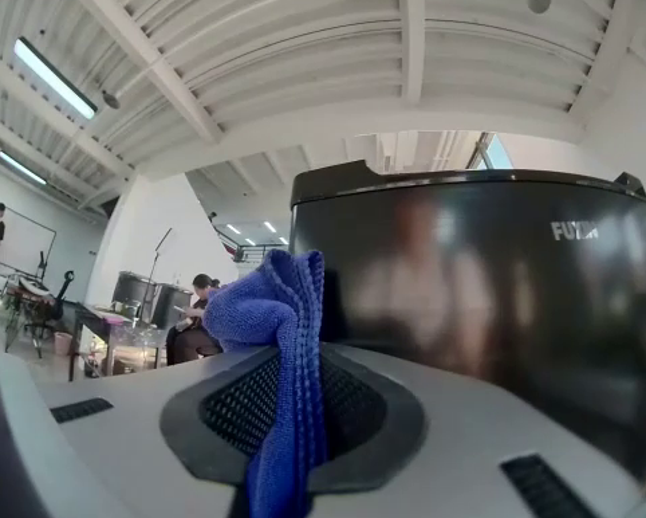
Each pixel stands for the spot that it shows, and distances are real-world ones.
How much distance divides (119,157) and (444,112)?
394.0 centimetres

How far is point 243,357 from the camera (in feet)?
0.277

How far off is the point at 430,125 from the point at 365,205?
6.247 ft

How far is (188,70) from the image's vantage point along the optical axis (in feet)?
3.434

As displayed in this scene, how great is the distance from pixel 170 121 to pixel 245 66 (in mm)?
1107

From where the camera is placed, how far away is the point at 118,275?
1.863 m

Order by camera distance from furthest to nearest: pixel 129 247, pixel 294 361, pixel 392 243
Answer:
pixel 129 247 → pixel 392 243 → pixel 294 361

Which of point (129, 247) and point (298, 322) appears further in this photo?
point (129, 247)

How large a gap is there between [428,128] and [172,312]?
4324mm

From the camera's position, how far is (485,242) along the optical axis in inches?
4.03

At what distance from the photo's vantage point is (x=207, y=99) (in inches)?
53.25

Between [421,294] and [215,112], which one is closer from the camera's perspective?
[421,294]

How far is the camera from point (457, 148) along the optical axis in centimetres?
409.4

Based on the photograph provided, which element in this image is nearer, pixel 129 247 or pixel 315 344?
pixel 315 344

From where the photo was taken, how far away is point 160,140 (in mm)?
1728

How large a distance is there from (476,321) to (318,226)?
109 millimetres

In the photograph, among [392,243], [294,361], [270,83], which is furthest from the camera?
[270,83]

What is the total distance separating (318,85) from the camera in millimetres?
1358

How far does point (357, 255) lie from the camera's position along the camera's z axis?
0.399ft

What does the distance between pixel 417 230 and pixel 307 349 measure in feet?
0.298

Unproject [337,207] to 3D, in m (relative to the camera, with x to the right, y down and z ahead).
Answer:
(0.010, -0.035, 0.134)

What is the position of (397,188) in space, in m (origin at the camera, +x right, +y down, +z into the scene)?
(0.050, -0.046, 0.127)

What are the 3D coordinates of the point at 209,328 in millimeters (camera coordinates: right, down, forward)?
(-62, 40, 100)
